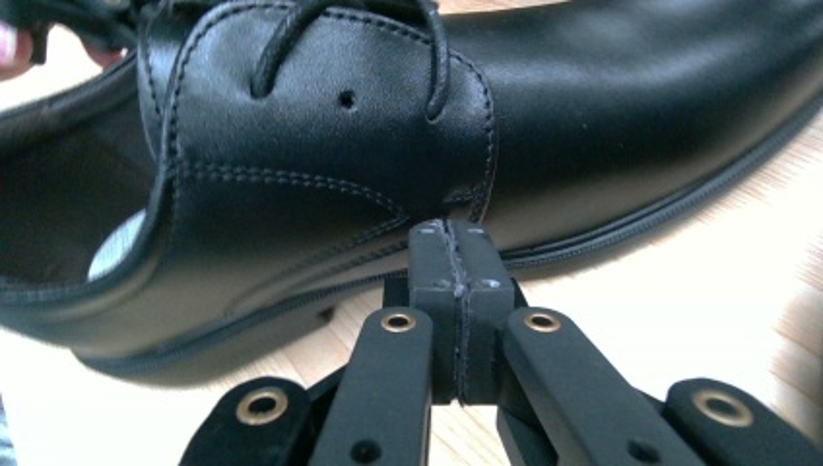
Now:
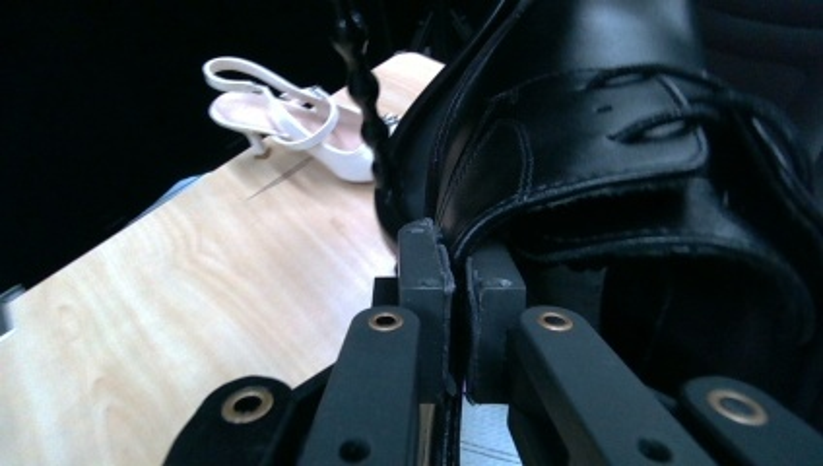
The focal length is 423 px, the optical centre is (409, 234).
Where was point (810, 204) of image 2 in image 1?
moved
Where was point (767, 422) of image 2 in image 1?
on the gripper
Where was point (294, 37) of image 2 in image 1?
out of view
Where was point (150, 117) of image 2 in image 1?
out of view
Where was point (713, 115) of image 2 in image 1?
moved
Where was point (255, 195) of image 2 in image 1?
out of view
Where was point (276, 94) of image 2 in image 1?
out of view
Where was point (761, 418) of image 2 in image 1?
on the gripper
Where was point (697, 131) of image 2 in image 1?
moved
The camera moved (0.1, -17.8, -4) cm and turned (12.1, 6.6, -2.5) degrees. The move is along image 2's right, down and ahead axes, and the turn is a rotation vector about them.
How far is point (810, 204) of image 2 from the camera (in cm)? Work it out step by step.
In image 1: it moved, so can't triangulate
Estimated depth ≈ 8.2 cm
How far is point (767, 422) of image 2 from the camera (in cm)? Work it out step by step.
In image 1: it moves with the camera, so can't triangulate
Estimated depth ≈ 5.1 cm
